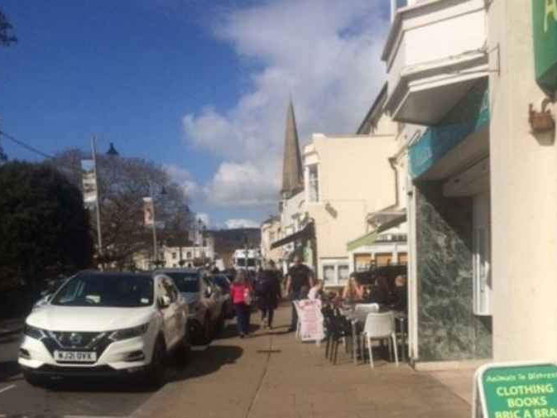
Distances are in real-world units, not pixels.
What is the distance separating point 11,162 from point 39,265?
16.6 ft

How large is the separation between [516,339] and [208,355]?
896 cm

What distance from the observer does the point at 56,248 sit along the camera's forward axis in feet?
98.3

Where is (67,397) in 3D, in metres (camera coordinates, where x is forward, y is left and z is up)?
(9.72, 2.69, -2.41)

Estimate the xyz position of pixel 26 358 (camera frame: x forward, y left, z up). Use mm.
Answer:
(9995, 3296, -1963)

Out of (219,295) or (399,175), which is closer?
(219,295)

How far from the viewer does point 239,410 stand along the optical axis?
8.73 meters

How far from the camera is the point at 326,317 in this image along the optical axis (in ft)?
44.3

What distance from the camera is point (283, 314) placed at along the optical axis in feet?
85.7

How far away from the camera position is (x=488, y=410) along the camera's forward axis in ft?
16.2

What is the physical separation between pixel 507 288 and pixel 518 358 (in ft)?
1.90

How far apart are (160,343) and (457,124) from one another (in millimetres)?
5243

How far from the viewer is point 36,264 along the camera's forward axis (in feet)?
94.4

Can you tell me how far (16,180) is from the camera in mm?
29913

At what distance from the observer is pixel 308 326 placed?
52.3ft

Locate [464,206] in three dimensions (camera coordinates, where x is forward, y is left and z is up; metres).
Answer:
(11.36, -2.79, 0.04)

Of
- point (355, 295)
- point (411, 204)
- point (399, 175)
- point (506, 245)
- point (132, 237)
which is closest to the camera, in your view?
point (506, 245)

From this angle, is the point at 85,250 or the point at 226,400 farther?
the point at 85,250

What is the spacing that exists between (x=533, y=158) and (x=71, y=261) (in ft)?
89.1

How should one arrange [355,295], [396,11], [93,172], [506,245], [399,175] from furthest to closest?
[399,175]
[93,172]
[355,295]
[396,11]
[506,245]

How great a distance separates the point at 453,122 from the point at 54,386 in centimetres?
637

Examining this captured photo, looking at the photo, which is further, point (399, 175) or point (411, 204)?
point (399, 175)

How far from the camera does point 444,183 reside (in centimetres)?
1143
